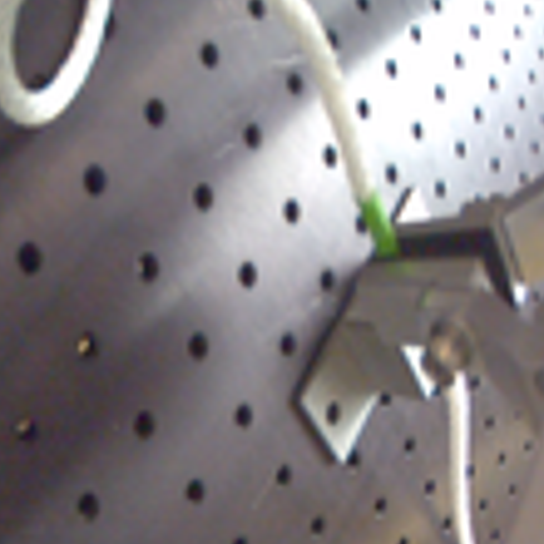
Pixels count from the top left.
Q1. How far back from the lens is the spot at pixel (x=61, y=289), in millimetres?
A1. approx. 135 millimetres

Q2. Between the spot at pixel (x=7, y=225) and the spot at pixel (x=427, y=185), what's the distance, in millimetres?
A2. approx. 175 millimetres

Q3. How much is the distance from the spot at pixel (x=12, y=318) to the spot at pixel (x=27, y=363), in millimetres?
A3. approx. 10 millimetres

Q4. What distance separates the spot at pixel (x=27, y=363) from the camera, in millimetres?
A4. approx. 130 millimetres

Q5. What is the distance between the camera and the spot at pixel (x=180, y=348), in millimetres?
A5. approx. 157 millimetres

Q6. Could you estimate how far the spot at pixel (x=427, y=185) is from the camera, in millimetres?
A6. approx. 229 millimetres

